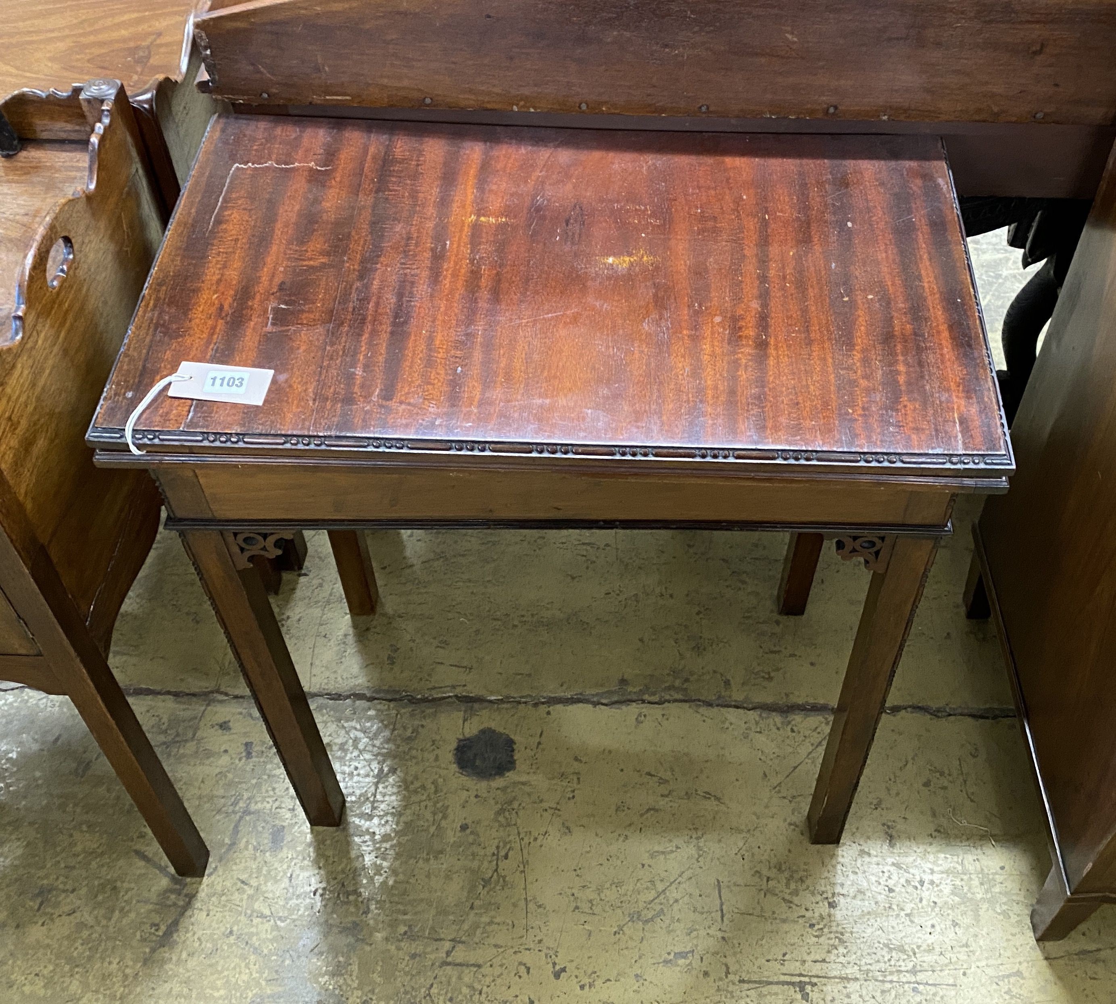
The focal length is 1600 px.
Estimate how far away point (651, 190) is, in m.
1.39
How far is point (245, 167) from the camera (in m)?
1.40
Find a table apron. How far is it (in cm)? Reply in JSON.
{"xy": [538, 498], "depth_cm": 126.1}
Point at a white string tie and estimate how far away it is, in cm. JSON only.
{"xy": [144, 405], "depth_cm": 121.8}
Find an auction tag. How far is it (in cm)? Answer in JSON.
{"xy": [221, 383], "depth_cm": 123.3}
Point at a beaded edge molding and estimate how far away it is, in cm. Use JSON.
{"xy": [550, 449], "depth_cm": 120.1}
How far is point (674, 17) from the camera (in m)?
1.39
